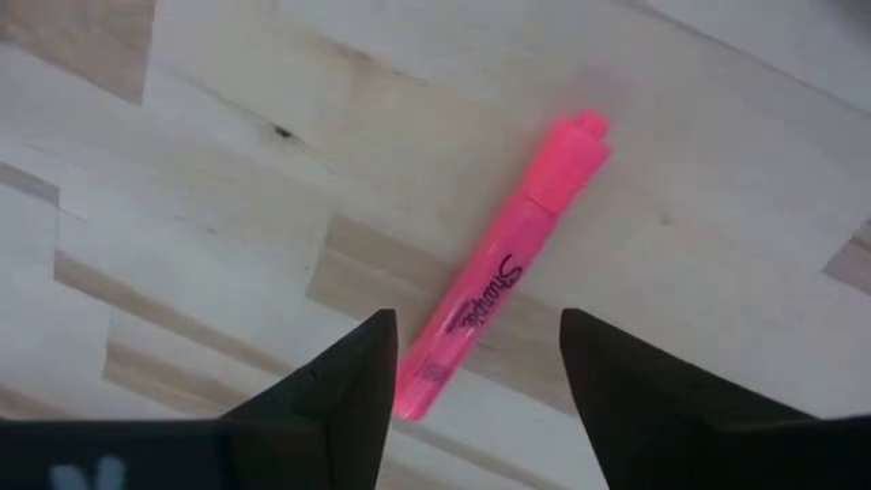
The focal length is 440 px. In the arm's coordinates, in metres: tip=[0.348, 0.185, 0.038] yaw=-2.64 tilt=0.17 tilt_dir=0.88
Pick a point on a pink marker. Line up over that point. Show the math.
Pink marker: pixel (497, 278)
Where the gripper would land: (486, 266)
Offset right in the picture ≈ 0.004 m
Offset up in the picture ≈ -0.003 m
Picture right, in the arm's axes = (cos(yaw), sin(yaw)) = (cos(-2.64), sin(-2.64)) = (-0.877, -0.481)
Picture up, in the arm's axes = (-sin(yaw), cos(yaw)) = (0.481, -0.877)
Move = offset right × picture right + offset up × picture up = 0.004 × (-0.877, -0.481) + (-0.003) × (0.481, -0.877) = (-0.005, 0.001) m
Goal = tip + move = (0.348, 0.185) + (-0.005, 0.001) = (0.343, 0.186) m
Distance to move = √((-0.005)² + 0.001²) = 0.005 m
Lined up to begin with (within 0.02 m)? 0.005 < 0.02, so yes
